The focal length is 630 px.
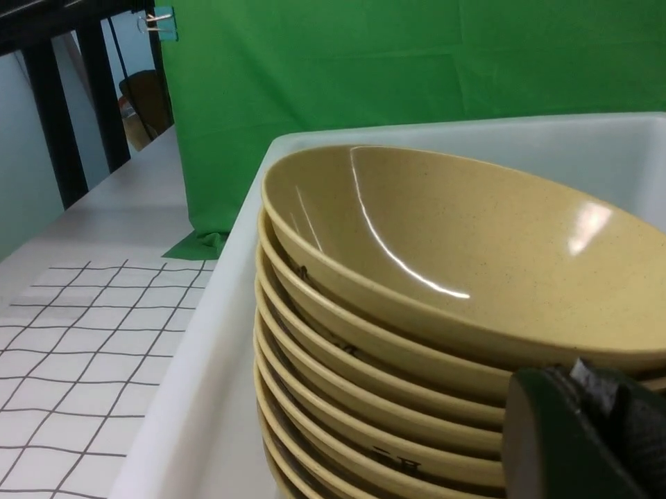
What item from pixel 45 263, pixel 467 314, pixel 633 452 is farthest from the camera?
pixel 45 263

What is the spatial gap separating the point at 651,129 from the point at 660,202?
0.235ft

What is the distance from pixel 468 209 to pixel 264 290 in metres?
0.16

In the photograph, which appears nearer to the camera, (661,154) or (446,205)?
(446,205)

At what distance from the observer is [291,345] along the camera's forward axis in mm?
266

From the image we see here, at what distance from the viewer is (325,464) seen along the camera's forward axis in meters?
0.28

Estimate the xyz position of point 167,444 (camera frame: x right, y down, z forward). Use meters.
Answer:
(-0.074, 0.087, 0.278)

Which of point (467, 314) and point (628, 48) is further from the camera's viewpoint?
point (628, 48)

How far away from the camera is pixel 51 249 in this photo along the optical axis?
78.6 centimetres

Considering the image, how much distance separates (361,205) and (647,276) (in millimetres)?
158

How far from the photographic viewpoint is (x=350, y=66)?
0.65m

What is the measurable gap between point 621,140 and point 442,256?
1.058 ft

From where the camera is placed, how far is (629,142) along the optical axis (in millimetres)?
608

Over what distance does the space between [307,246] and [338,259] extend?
0.357 feet

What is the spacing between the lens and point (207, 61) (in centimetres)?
67.1

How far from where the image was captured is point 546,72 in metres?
0.62

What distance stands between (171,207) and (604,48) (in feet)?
1.90

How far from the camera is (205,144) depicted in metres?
0.71

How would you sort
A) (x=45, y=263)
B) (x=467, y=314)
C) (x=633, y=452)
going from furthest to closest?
(x=45, y=263) → (x=467, y=314) → (x=633, y=452)

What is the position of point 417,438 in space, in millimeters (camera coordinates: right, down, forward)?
(33, 73, 240)

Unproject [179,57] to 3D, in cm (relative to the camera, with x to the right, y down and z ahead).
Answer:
(-16.5, -20.6, 67.6)

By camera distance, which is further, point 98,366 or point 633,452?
point 98,366

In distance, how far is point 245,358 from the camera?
36.9 centimetres
